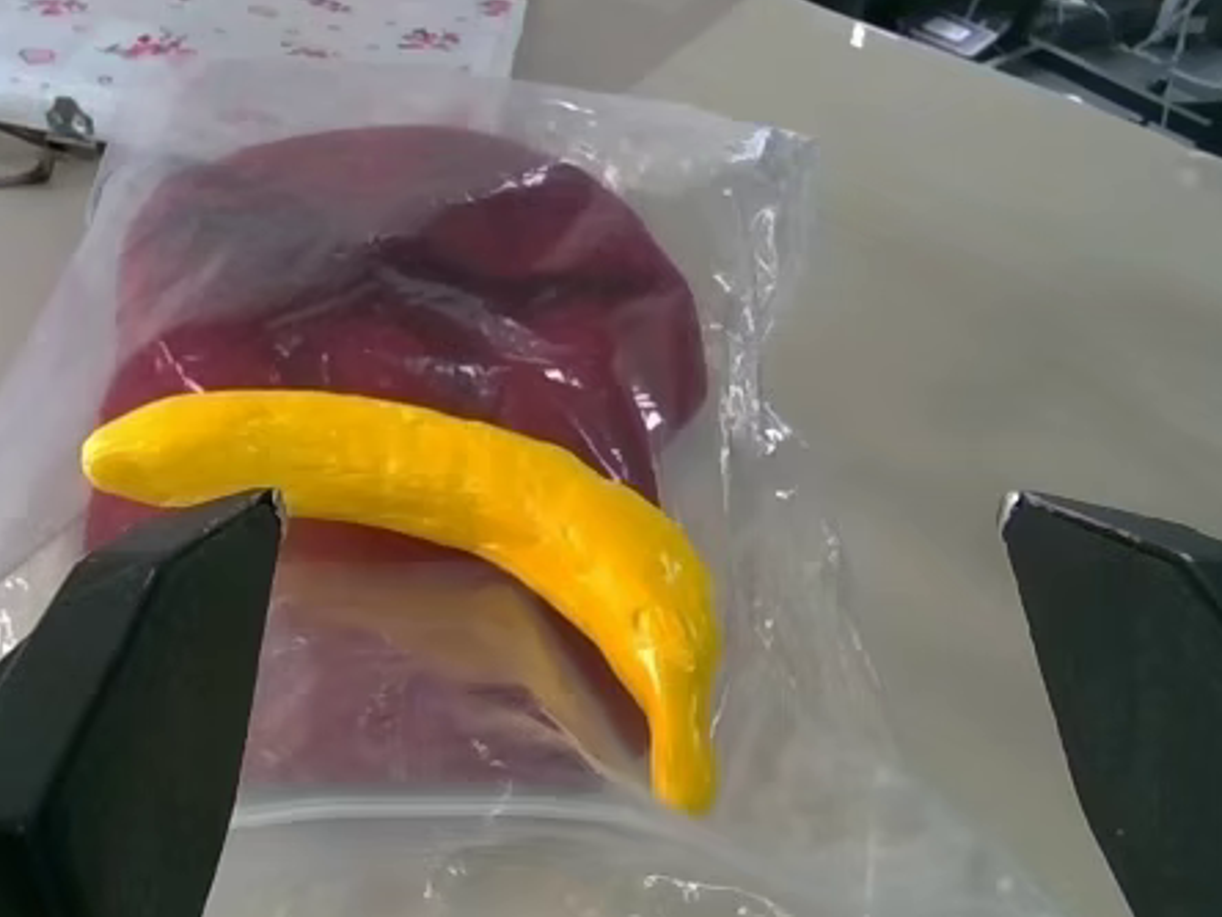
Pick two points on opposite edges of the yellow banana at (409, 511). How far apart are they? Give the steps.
Actual size ≈ 11.2 cm
Edges: (197, 394), (710, 678)
Size in the image = √((710 - 197)² + (678 - 394)²) = 586 px
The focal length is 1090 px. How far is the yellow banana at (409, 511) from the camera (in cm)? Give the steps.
Depth = focal length · actual size / size in the image = 1090 · 11.2 / 586 = 20.8 cm
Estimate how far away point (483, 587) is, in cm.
23.1
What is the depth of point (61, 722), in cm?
6.3
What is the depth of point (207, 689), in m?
0.081
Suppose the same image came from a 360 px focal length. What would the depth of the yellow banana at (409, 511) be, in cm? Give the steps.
Depth = focal length · actual size / size in the image = 360 · 11.2 / 586 = 6.9 cm
